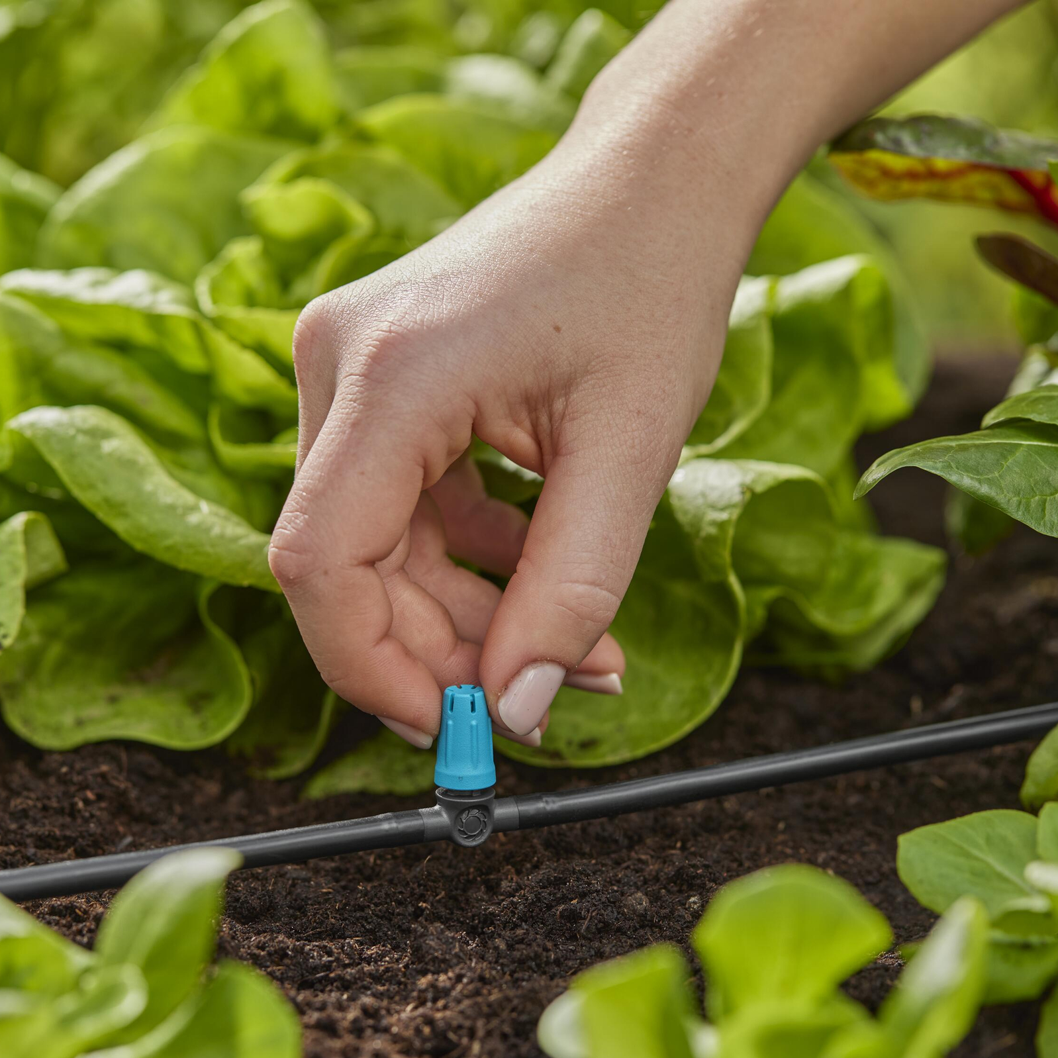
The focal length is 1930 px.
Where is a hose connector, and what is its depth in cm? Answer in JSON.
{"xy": [465, 765], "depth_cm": 43.1}
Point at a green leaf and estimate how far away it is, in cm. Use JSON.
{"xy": [1038, 475], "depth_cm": 43.5}
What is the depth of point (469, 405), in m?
0.420
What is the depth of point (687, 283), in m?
0.450
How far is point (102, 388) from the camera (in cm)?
52.9
